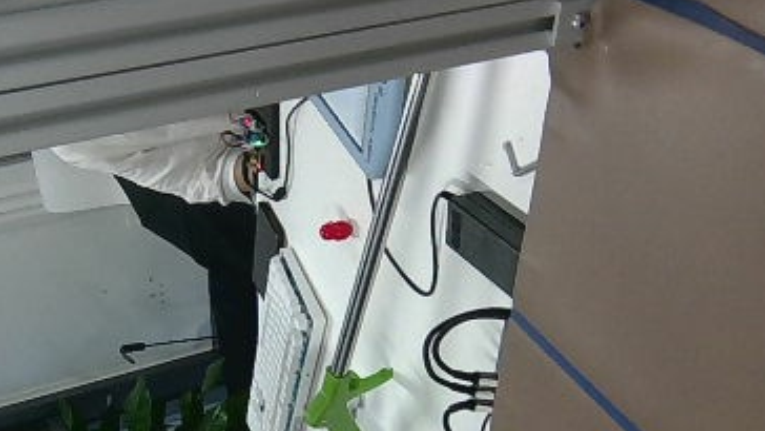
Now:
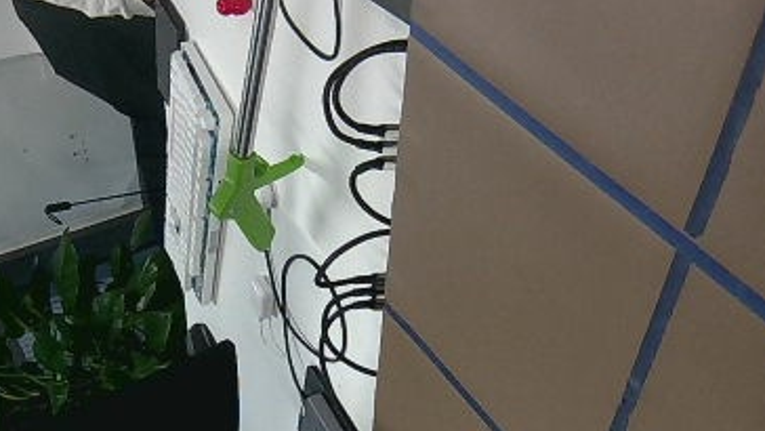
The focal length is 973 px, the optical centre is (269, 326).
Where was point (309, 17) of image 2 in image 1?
[408, 255]
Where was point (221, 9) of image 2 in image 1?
[324, 234]
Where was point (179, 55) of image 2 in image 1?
[278, 260]
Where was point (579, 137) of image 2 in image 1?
out of view
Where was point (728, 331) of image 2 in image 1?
out of view
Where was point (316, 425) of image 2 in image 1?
out of view
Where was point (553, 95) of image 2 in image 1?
[645, 403]
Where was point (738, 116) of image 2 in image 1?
out of view
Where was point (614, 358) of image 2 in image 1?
out of view
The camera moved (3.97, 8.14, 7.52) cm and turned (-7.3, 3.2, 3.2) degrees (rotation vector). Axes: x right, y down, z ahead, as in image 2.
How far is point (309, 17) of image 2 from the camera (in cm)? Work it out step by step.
In image 1: (408, 255)
Lens distortion: small
Corrected for the turn = (408, 255) rotated by (7.3, -3.2, -3.2) degrees = (347, 123)
Disparity in y = 123 - 17 = 106 px
Pixels from centre = 123 - 326 = -203 px
Depth = (focal length * move down - pixels from centre * move ahead) / disparity = (973 * 8.14 - (-203) * 7.52) / 106 = (7920.22 - (-1526.56)) / 106 = 9446.78 / 106 = 89.1 cm
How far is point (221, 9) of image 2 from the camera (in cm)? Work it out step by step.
In image 1: (324, 234)
Lens distortion: small
Corrected for the turn = (324, 234) rotated by (7.3, -3.2, -3.2) degrees = (261, 105)
Disparity in y = 105 - 9 = 96 px
Pixels from centre = 105 - 326 = -221 px
Depth = (focal length * move down - pixels from centre * move ahead) / disparity = (973 * 8.14 - (-221) * 7.52) / 96 = (7920.22 - (-1661.92)) / 96 = 9582.14 / 96 = 99.8 cm
